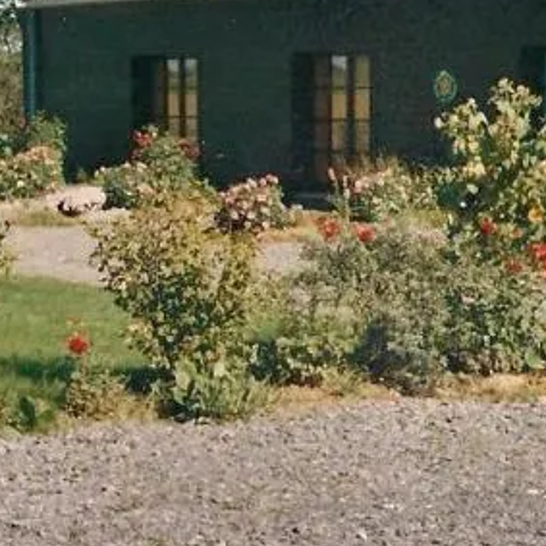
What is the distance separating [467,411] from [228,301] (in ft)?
4.70

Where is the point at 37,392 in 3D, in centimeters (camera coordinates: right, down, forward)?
(-132, 67, 792)

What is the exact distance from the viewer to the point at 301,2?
19849 millimetres

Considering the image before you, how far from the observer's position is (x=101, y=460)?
6.66m

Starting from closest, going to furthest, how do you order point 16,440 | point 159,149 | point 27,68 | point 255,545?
1. point 255,545
2. point 16,440
3. point 159,149
4. point 27,68

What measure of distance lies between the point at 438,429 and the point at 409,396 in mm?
852

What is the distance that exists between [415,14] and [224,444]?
12.7 meters

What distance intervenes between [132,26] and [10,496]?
16.6 meters

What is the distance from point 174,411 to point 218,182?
44.5 ft

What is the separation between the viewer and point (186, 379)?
24.8 feet

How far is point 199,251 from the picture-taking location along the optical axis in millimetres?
7963

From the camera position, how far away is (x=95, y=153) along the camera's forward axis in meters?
22.6

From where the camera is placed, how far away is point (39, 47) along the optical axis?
23354 millimetres

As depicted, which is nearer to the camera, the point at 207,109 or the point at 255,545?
the point at 255,545

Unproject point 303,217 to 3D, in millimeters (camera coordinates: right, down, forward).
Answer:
(395, -720, 18135)

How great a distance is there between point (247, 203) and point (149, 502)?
1025 cm

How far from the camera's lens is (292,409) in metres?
7.74

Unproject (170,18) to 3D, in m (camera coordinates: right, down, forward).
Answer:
(-1.56, -3.89, 21.41)

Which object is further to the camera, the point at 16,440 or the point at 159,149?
the point at 159,149

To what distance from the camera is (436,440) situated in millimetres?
7098

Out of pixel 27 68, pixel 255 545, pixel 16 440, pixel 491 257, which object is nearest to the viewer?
pixel 255 545

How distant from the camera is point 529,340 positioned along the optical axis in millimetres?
8731
